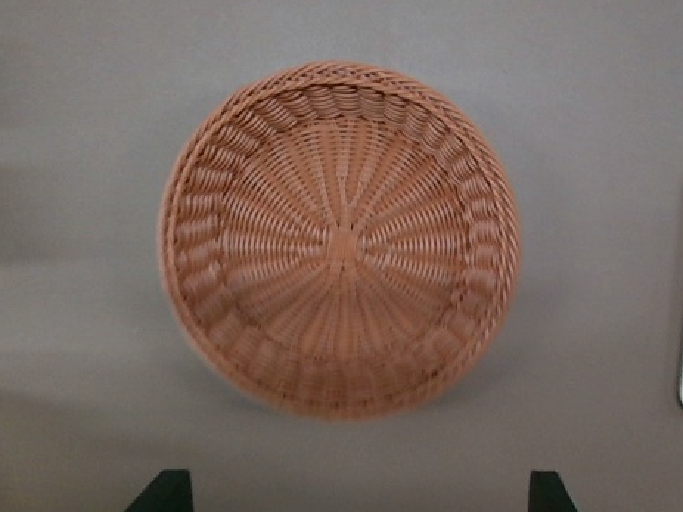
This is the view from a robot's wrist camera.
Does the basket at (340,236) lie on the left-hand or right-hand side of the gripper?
left
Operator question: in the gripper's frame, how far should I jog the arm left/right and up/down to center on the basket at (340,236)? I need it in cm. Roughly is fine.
left: 5 cm, then up: 5 cm
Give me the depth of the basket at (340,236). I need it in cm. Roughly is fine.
roughly 51 cm
